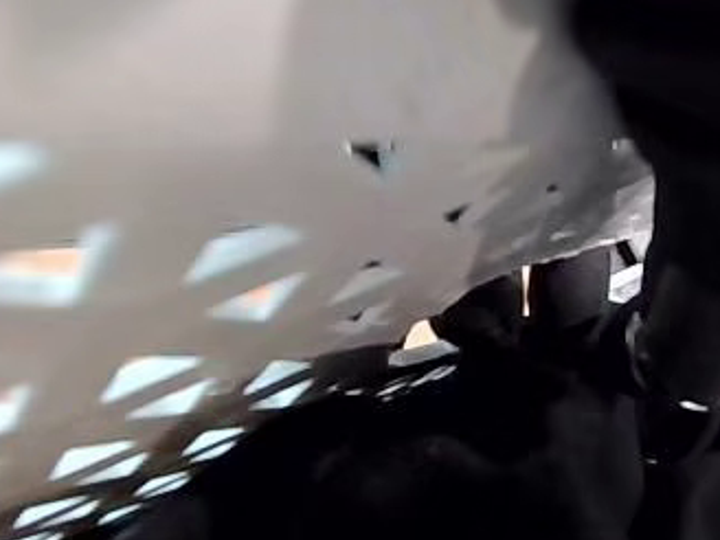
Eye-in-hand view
What's the camera depth reading for the basket wall at 88,148, in cm? Round it. Say it as you would aloud. -> five centimetres
Please report the distance between the lens and point 196,424. I need it in cm. Round it. Say it as you would aloud. -> eleven centimetres
Please report the distance between the lens and point 462,284. I need it in cm. Round it. Say it as you would aloud. -> ten centimetres
How far back from the lens is point 251,275, in cm? Round it. Say it as you would aloud. -> seven centimetres
As seen in the photo, which lies farther from the camera: point 424,264 or point 229,429? -> point 229,429
